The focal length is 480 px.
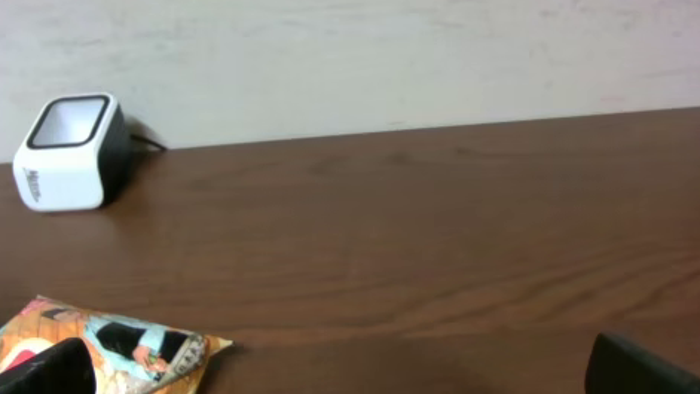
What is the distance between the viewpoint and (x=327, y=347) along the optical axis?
31.5 cm

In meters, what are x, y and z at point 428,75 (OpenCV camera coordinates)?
(0.095, -0.147, 0.591)

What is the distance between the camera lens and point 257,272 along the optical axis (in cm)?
38.7

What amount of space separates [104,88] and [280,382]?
0.447 meters

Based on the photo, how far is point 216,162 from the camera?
1.874 feet

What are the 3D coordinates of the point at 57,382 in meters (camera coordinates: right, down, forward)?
(-0.049, 0.031, 0.078)

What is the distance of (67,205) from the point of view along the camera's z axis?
48.2 cm

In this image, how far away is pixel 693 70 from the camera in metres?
0.610

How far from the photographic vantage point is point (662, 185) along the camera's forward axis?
0.468 metres

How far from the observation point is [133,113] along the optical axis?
58.7cm

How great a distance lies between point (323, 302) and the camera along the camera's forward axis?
1.158 ft

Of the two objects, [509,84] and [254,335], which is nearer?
[254,335]

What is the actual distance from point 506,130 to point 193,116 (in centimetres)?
38.6

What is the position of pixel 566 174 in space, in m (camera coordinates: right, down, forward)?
(0.220, -0.023, 0.496)

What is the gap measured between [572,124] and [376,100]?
0.244m

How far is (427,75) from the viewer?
0.590m

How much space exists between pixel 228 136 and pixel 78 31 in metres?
0.202

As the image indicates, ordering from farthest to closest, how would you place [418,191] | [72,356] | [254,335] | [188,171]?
[188,171] > [418,191] > [254,335] > [72,356]

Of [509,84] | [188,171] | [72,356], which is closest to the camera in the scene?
[72,356]

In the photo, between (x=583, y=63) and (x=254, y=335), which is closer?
(x=254, y=335)

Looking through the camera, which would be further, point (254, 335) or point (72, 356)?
point (254, 335)

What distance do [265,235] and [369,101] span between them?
0.817 feet

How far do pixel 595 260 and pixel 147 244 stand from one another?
0.377 m
